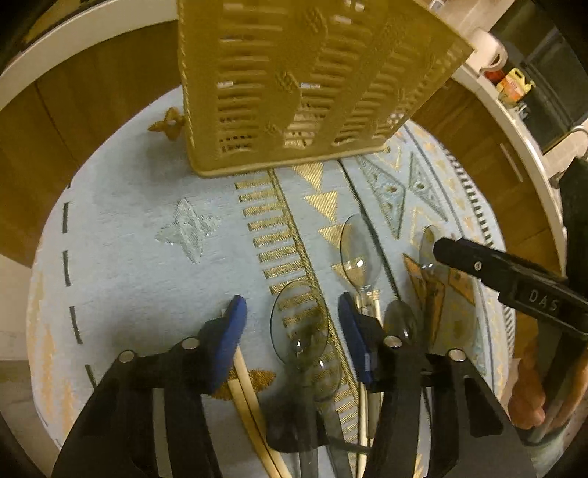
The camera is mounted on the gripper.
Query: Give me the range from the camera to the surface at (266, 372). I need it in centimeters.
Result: The surface at (266, 372) sits about 11.9 centimeters away.
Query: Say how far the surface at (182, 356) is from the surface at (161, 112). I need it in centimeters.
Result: That's roughly 19.4 centimeters.
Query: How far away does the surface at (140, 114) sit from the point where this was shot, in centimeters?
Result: Maybe 14.5 centimeters.
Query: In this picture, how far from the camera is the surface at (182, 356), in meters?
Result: I'd say 0.069 meters.
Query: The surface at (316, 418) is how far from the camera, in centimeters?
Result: Close to 11.5 centimeters.
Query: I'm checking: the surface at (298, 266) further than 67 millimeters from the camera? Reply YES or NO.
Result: YES
